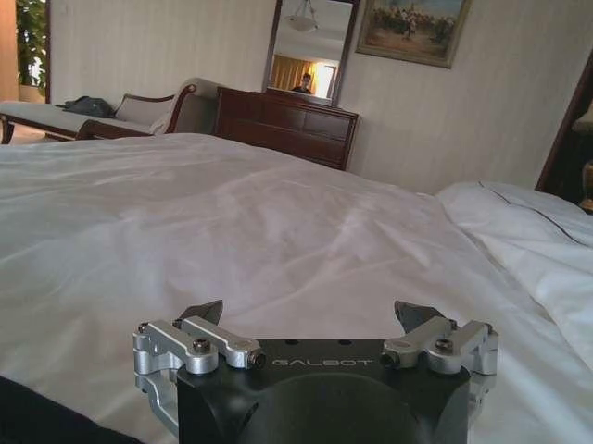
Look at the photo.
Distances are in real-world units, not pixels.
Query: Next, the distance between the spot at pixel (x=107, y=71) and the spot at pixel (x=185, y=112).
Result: 1.46 m
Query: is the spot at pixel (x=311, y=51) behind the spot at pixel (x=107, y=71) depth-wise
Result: no
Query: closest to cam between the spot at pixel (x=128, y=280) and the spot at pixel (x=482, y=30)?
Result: the spot at pixel (x=128, y=280)
